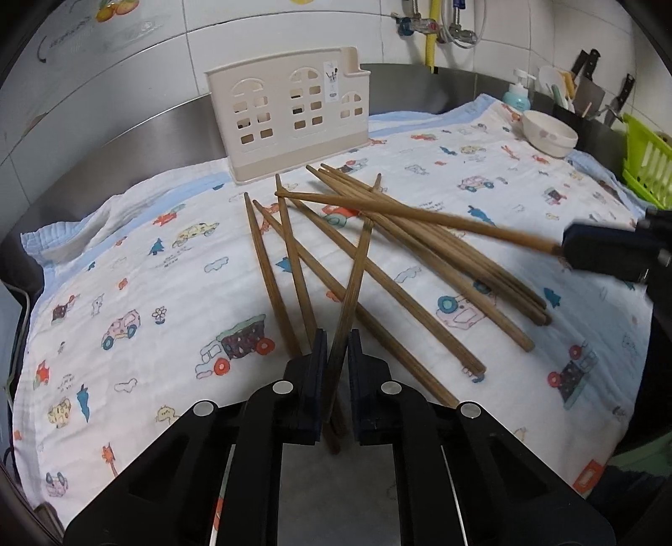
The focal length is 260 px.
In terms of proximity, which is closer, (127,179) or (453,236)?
(453,236)

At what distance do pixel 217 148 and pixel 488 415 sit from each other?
38.8 centimetres

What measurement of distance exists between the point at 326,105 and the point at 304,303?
233 mm

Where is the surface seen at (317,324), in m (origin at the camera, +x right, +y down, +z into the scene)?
(-0.012, 0.031, 0.150)

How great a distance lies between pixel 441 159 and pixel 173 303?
331 millimetres

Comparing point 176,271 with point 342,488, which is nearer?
point 342,488

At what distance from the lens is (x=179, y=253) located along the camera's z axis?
202 millimetres

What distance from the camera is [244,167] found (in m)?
0.265

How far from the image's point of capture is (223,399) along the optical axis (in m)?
0.119

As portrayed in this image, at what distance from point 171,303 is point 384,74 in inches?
18.90

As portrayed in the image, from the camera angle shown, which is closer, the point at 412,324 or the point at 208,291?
the point at 412,324

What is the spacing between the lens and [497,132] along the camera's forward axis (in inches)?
15.16

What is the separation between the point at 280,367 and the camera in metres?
0.132

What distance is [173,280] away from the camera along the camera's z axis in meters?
0.181

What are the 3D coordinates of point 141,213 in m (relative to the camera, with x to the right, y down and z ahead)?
(-0.255, -0.076, 0.258)

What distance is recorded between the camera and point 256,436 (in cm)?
5.6

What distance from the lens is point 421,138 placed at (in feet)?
1.128

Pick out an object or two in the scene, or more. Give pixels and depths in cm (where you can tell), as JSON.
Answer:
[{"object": "cartoon-print cloth", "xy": [139, 269], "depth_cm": 19.3}, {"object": "cream utensil holder", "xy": [290, 114], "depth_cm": 24.2}, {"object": "white bowl", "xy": [548, 135]}]
